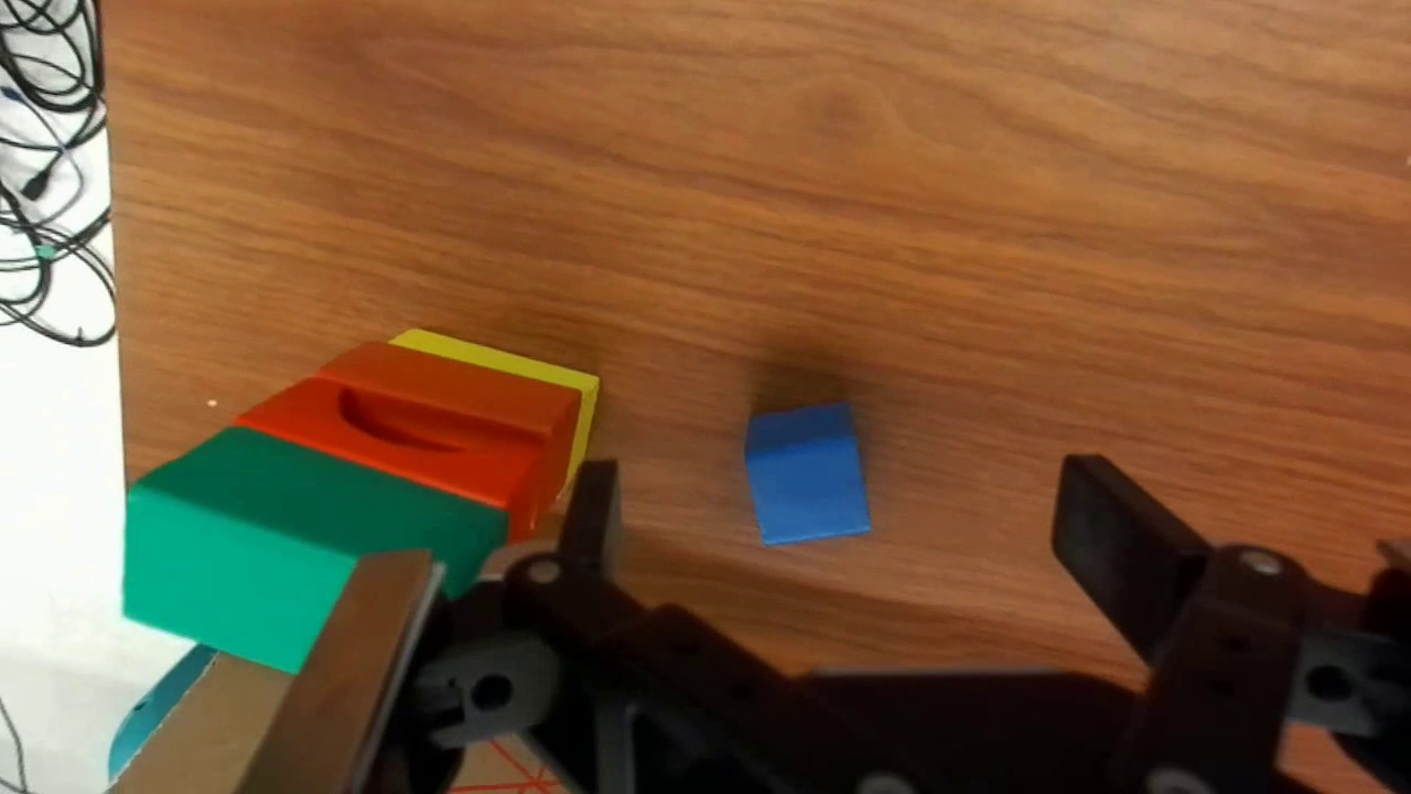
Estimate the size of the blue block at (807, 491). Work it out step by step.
True span ≈ 3.7 cm
Edge pixels: (794, 410), (815, 538)
Span in pixels = √((815 - 794)² + (538 - 410)²) = 130 px
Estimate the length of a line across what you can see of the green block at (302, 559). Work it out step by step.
True span ≈ 4.0 cm
Edge pixels: (269, 665), (335, 458)
Span in pixels = √((335 - 269)² + (665 - 458)²) = 217 px
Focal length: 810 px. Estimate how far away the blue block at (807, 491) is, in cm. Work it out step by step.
Distance = focal length · true span / span in pixels = 810 · 3.7 / 130 = 23.1 cm
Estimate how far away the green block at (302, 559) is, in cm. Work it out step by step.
Distance = focal length · true span / span in pixels = 810 · 4.0 / 217 = 14.9 cm
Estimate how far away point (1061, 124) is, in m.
0.212
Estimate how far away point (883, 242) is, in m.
0.227
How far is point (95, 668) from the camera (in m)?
1.325
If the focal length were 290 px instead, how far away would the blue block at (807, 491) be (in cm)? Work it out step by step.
Distance = focal length · true span / span in pixels = 290 · 3.7 / 130 = 8.3 cm
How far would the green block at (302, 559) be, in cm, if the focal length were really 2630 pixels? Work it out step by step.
Distance = focal length · true span / span in pixels = 2630 · 4.0 / 217 = 48.5 cm
